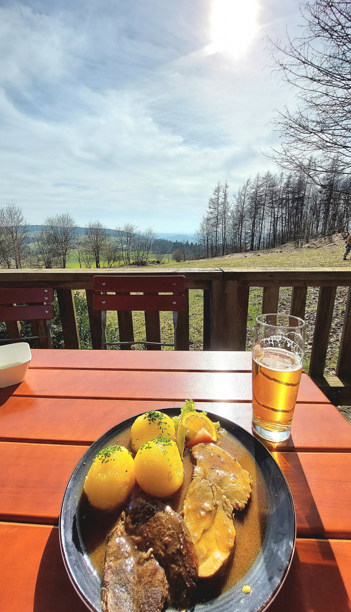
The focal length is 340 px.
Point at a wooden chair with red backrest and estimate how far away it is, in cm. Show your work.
Position in the image: (140, 303)
Edge pixels: (93, 297), (183, 310)
Size in the image = sqrt((183 - 93)**2 + (310 - 297)**2) = 91 px
Physical size ~ 42.8 cm
Depth = focal length * physical size / size in the image = 340 * 42.8 / 91 = 159.9 cm
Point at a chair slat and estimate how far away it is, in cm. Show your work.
Position in the image: (139, 284)
Edge pixels: (93, 283), (185, 284)
Size in the image = sqrt((185 - 93)**2 + (284 - 283)**2) = 92 px
Physical size ~ 43.7 cm
Depth = focal length * physical size / size in the image = 340 * 43.7 / 92 = 161.5 cm
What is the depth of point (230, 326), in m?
1.903
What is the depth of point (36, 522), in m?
0.612
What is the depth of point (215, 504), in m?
0.552
